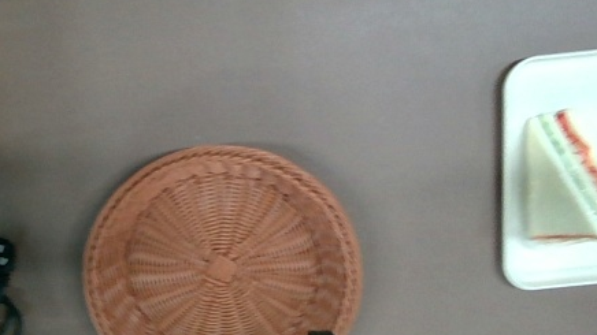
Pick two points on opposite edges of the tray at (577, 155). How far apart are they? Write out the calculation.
Real size: about 26.5 cm
Endpoints: (577, 52), (577, 285)
Apparent size = 285 - 52 = 233 px
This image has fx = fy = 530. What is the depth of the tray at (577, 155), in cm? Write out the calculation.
Depth = focal length * real size / apparent size = 530 * 26.5 / 233 = 60.3 cm
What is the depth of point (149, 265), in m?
0.603
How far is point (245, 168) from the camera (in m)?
0.560
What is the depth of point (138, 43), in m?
0.569
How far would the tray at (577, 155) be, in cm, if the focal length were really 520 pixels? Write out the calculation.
Depth = focal length * real size / apparent size = 520 * 26.5 / 233 = 59.1 cm
